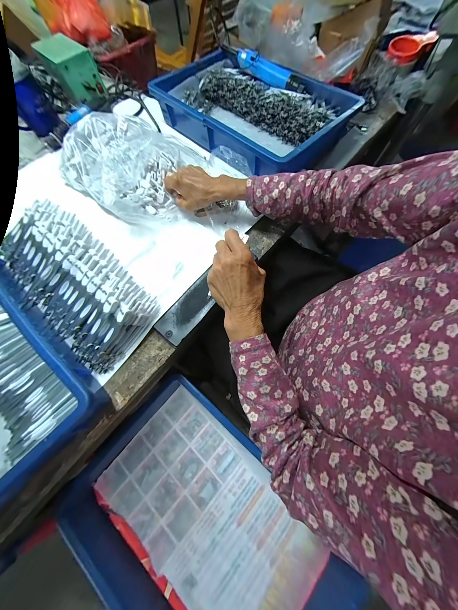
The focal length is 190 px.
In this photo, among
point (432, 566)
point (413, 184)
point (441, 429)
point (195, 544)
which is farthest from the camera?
point (195, 544)

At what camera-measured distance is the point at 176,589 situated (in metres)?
0.333

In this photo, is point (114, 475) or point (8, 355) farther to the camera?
point (114, 475)

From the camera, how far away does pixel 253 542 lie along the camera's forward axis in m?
0.354

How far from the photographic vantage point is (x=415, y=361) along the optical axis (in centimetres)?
15.6

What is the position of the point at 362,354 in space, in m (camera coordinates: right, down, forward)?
(0.137, 0.051, 0.200)

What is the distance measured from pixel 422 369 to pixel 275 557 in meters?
0.465

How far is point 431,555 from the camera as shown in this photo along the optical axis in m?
0.111

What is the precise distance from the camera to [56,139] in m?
0.524

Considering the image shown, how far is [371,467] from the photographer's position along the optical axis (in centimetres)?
16.2

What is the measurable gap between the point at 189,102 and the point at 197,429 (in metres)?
0.856

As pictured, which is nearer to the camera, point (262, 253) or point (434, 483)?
point (434, 483)

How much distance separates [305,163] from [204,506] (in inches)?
29.05

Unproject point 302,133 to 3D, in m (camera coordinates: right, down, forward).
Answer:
(0.171, -0.397, 0.449)

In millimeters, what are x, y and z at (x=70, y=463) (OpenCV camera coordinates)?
(-220, 220, 269)

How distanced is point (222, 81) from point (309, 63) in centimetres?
22.6

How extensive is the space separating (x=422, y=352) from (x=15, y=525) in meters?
0.497

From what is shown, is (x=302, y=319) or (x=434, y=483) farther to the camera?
(x=302, y=319)

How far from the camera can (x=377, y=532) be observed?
5.34 inches

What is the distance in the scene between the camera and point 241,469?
1.295 ft

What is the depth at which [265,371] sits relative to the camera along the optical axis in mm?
233

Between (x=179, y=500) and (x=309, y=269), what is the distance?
0.531 m

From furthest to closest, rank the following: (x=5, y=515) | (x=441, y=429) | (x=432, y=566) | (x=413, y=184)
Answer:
(x=5, y=515) > (x=413, y=184) > (x=441, y=429) > (x=432, y=566)
